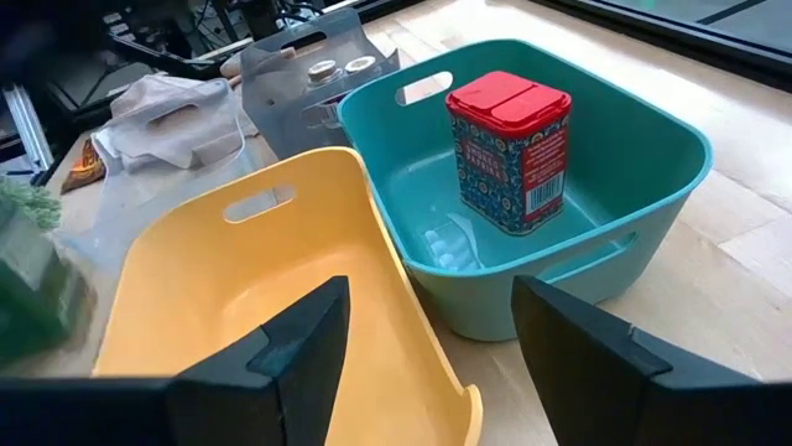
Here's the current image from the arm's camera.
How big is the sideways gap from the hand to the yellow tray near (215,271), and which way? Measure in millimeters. left: 139
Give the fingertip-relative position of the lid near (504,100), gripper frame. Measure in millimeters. right: 52, then up: 42, then forward: 142
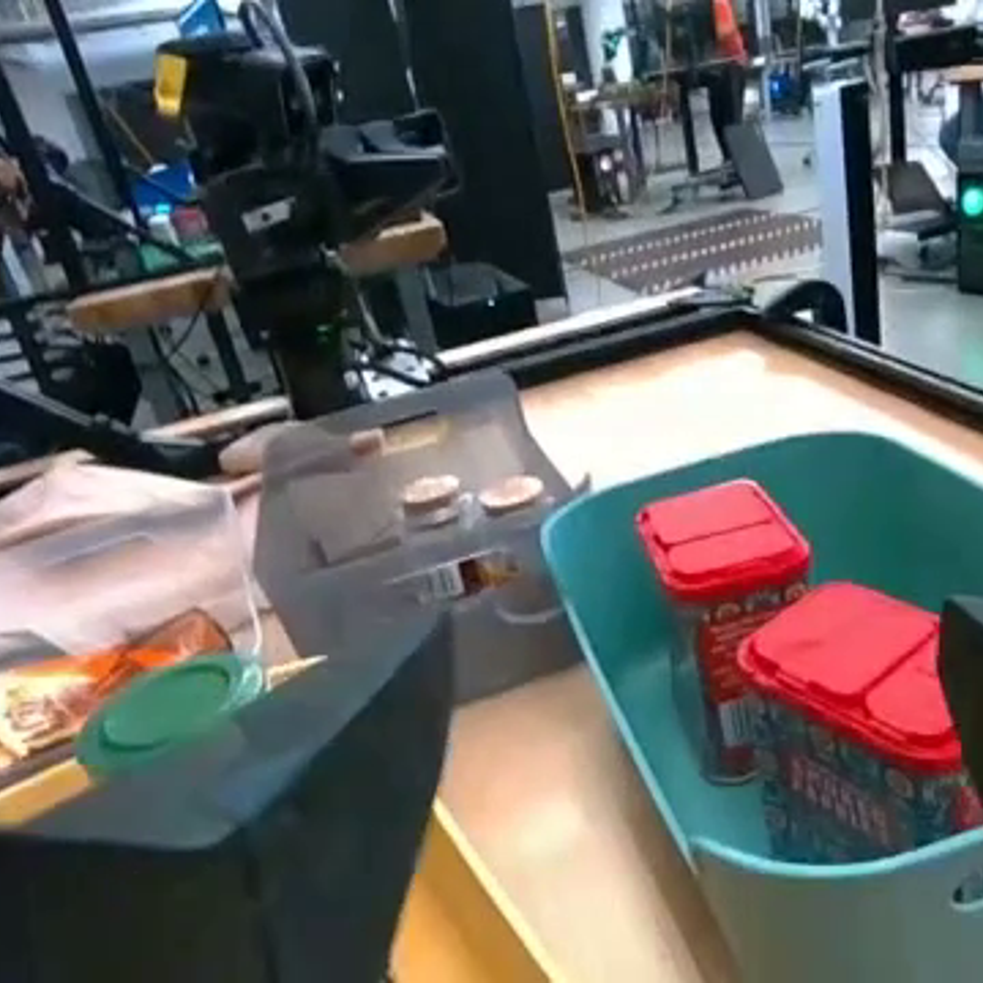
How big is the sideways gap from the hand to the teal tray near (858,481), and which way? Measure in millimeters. right: 90
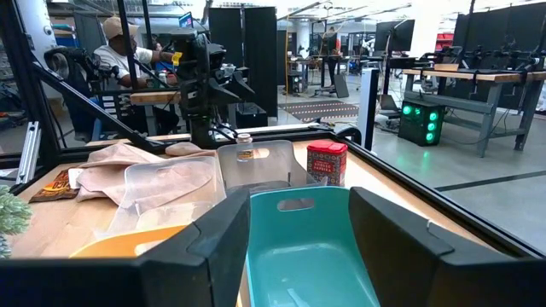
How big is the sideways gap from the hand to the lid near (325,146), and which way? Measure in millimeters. right: 86
